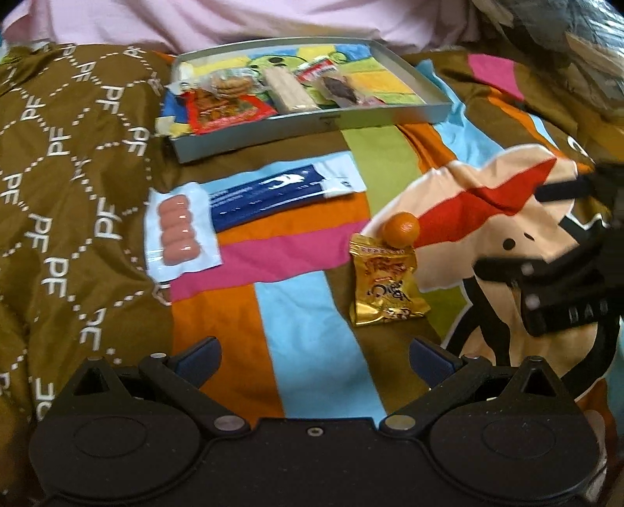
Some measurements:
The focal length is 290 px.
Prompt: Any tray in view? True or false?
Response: True

